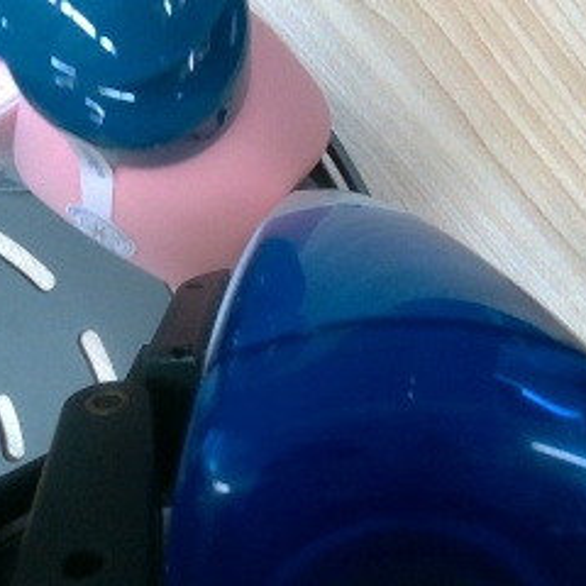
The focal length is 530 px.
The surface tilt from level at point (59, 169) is 63 deg.
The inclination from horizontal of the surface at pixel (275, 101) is 56 deg.
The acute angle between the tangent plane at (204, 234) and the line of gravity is 28 deg.
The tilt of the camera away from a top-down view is 6 deg.
